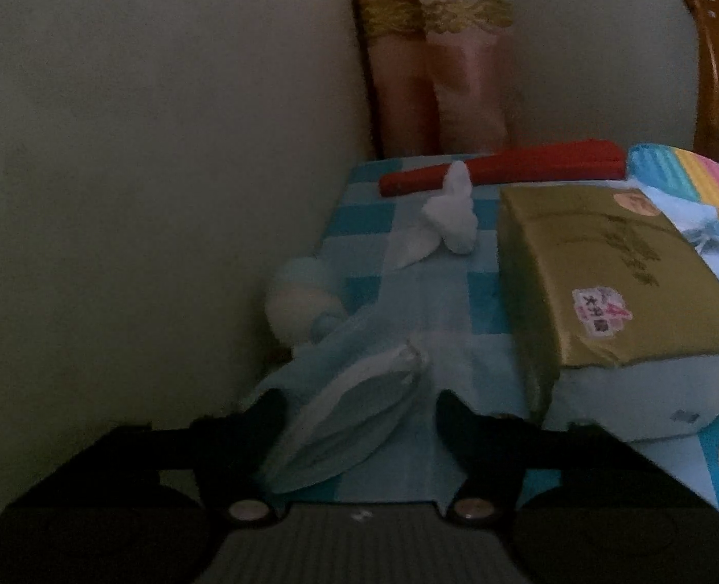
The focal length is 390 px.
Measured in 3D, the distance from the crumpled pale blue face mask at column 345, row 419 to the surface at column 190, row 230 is 97mm.
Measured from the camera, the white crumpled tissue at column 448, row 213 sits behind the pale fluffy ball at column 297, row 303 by 64mm.
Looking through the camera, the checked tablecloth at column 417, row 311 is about 214mm away.
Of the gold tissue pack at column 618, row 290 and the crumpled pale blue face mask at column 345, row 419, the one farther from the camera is the crumpled pale blue face mask.
